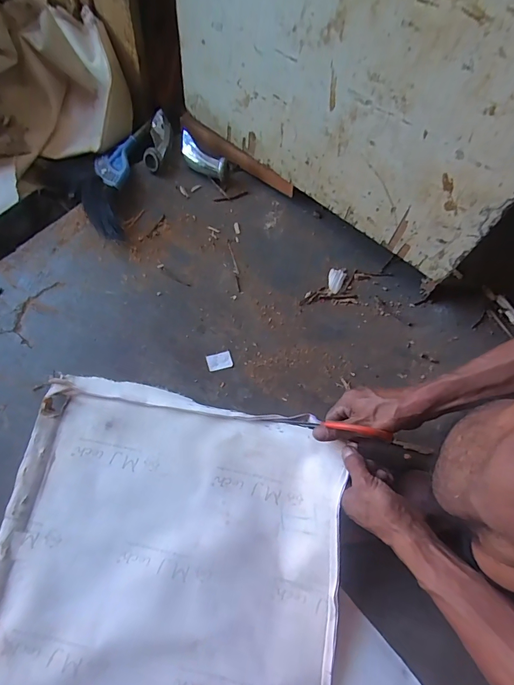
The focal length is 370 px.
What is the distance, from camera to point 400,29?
0.474 meters

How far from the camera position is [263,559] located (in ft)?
1.576

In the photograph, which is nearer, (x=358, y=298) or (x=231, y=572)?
(x=231, y=572)

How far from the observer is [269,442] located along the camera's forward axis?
0.526 m

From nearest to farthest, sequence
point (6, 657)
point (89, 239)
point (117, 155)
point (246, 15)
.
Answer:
point (6, 657) → point (246, 15) → point (89, 239) → point (117, 155)

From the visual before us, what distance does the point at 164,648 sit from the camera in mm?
419

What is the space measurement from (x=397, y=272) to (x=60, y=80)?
832mm

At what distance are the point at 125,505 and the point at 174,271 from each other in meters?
0.403

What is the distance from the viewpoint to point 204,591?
0.455m

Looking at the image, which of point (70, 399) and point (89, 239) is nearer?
point (70, 399)

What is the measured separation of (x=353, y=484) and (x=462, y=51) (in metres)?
0.481

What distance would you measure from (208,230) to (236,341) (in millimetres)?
237

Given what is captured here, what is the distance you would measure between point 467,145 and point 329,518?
1.603ft

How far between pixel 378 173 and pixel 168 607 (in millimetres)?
684

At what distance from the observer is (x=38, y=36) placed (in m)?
0.789

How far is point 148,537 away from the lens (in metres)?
0.477

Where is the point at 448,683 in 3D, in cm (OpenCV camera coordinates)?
(24.0, 43.2, 44.3)

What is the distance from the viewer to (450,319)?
701 millimetres

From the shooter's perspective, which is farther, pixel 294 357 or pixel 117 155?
pixel 117 155

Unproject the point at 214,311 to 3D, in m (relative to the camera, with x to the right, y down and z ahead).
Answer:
(-0.077, -0.049, 0.646)

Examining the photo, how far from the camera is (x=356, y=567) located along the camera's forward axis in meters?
0.481

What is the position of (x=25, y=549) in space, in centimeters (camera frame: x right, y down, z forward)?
(-31.9, 28.6, 45.0)

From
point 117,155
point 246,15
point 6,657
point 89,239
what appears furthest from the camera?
point 117,155
